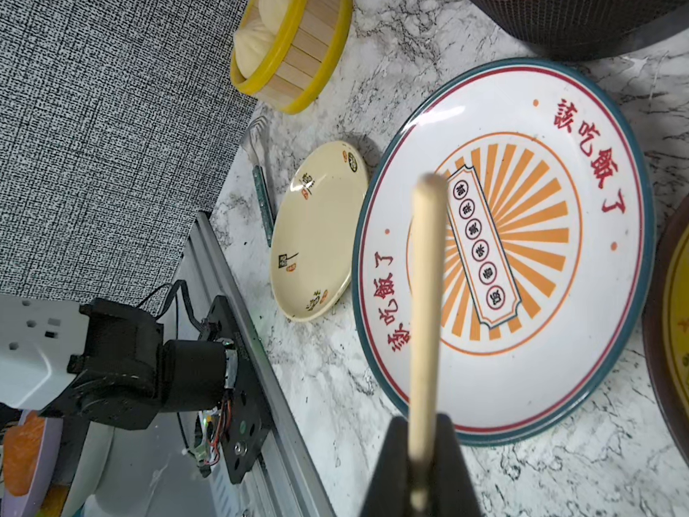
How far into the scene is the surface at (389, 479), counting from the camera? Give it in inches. 3 in
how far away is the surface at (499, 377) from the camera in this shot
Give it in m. 0.21 m
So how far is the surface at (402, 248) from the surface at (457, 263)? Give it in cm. 5 cm
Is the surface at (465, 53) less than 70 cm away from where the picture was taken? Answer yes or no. yes
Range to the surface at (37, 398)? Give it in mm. 385 mm
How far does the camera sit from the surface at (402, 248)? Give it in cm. 29 cm
